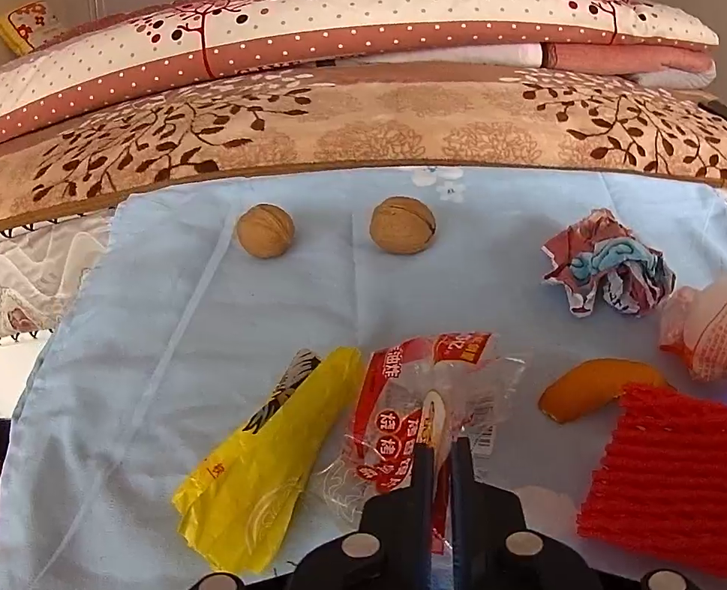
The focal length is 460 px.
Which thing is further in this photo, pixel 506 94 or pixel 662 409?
pixel 506 94

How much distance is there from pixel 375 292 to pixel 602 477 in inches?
6.00

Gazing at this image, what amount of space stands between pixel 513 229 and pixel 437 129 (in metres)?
0.198

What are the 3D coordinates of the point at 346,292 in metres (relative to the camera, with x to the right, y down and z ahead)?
(-0.010, -0.001, 0.254)

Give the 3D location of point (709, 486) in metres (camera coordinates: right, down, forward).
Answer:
(0.114, 0.063, 0.113)

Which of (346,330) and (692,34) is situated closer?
(346,330)

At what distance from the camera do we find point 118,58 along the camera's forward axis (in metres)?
0.555

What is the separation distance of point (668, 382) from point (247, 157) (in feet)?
1.305

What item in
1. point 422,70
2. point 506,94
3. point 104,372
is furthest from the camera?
point 422,70

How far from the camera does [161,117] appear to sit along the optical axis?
0.504 m

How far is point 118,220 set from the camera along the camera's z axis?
0.311 m

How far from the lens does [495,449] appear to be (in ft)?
0.571

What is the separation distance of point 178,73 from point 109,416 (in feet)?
1.843

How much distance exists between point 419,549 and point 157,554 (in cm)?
12.0

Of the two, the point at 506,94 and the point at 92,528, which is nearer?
the point at 92,528

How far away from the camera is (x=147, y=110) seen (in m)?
0.529

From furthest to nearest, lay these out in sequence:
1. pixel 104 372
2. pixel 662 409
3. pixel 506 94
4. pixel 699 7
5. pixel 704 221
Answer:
pixel 699 7, pixel 506 94, pixel 704 221, pixel 104 372, pixel 662 409

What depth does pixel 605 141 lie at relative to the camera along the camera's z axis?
0.451 metres

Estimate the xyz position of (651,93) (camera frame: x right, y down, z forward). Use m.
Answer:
(0.449, -0.345, 0.593)

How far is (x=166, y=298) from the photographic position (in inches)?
10.00

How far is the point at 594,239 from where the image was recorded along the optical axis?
24.7 cm

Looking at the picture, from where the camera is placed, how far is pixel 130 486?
16.5 centimetres

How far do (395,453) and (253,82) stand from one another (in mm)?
584
